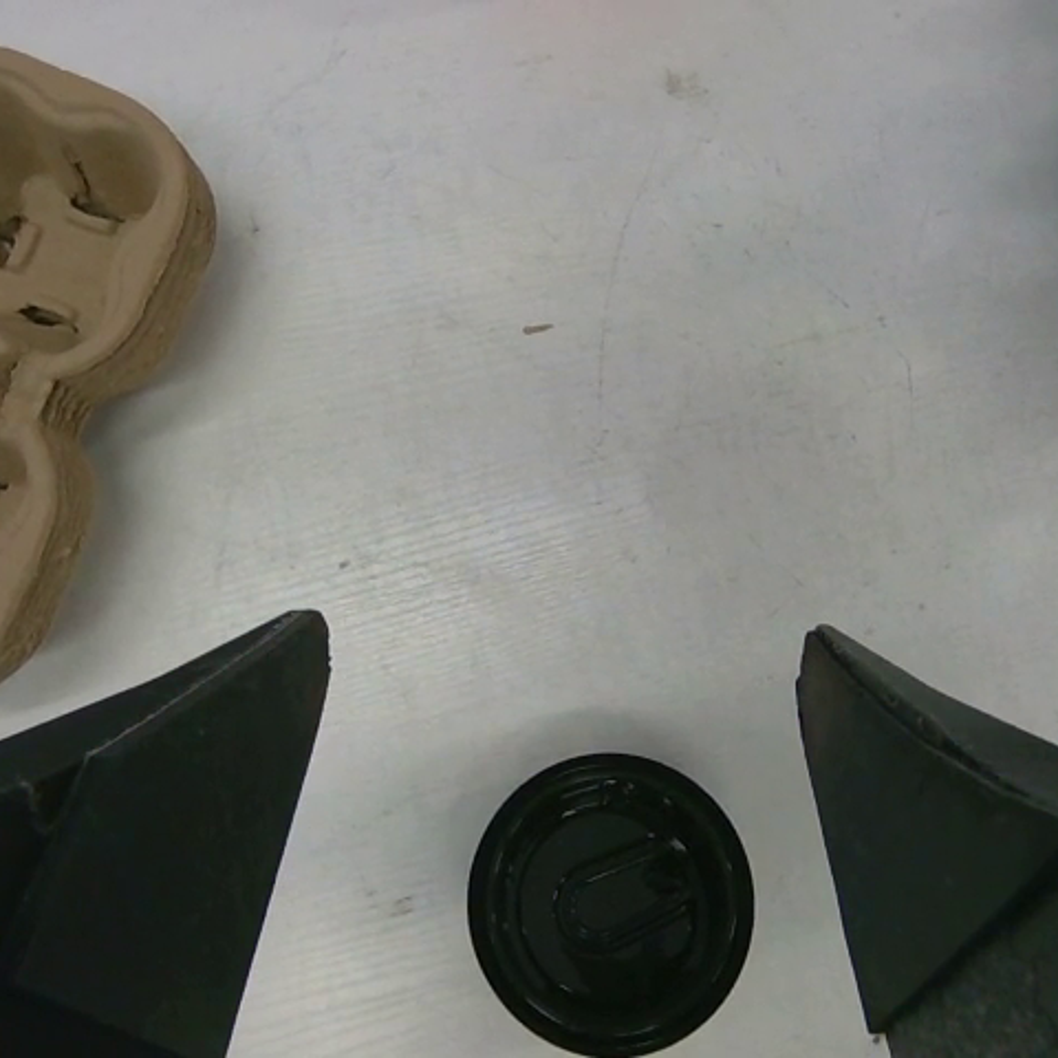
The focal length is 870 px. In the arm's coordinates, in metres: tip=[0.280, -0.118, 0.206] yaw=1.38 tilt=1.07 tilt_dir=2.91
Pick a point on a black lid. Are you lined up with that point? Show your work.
Black lid: pixel (609, 876)
Spot straight below the gripper: (542, 670)
Gap right in the image ≈ 0.022 m
Gap up in the image ≈ -0.068 m
Image right, in the arm's axes = (cos(yaw), sin(yaw)) = (cos(1.38), sin(1.38)) = (0.190, 0.982)
Image up, in the arm's axes = (-sin(yaw), cos(yaw)) = (-0.982, 0.190)
Move = gap right * image right + gap up * image up = 0.022 * (0.190, 0.982) + (-0.068) * (-0.982, 0.190) = (0.071, 0.009) m
New position = tip + move = (0.280, -0.118) + (0.071, 0.009) = (0.351, -0.109) m
Length of the move = sqrt(0.071^2 + 0.009^2) = 0.072 m
Lined up (within 0.02 m)? 0.072 >= 0.02, so no
